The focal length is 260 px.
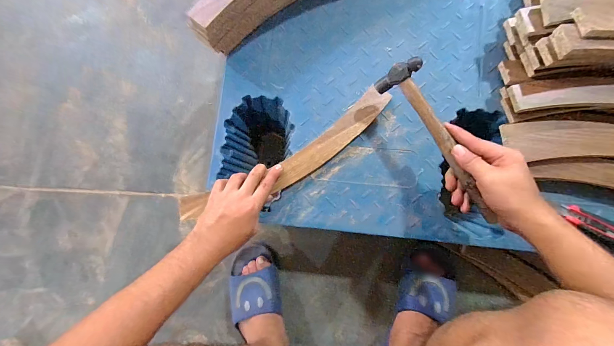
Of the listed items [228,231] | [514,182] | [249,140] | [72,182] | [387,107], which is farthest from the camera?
[72,182]

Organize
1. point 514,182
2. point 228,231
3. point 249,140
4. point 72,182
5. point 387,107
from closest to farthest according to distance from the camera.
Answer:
point 514,182 < point 228,231 < point 387,107 < point 249,140 < point 72,182

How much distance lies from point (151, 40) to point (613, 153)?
101.3 cm

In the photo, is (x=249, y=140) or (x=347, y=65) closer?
(x=347, y=65)

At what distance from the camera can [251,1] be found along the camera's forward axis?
0.48 m

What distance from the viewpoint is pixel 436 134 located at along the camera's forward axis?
408 mm

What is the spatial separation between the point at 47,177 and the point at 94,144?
0.661 ft

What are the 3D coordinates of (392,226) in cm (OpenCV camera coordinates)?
(15.2, 9.4, 46.6)

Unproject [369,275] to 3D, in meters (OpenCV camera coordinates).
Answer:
(0.145, 0.237, 0.609)

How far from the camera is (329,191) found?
0.49m

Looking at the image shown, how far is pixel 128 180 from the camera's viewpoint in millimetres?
668

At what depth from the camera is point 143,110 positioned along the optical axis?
66.7 centimetres

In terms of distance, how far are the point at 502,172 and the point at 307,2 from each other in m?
0.48

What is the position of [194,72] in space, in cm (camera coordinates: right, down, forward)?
(-30.3, -27.2, 71.0)

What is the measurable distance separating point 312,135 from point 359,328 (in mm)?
439

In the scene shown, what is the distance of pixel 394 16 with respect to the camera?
52.2 cm

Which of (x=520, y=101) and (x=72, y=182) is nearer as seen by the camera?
(x=520, y=101)

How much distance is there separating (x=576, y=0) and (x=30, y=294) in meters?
1.30

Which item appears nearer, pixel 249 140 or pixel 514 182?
pixel 514 182

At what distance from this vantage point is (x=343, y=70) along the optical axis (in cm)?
52.0

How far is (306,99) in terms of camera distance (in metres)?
0.52

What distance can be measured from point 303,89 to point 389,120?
177 millimetres

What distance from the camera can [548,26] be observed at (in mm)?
416
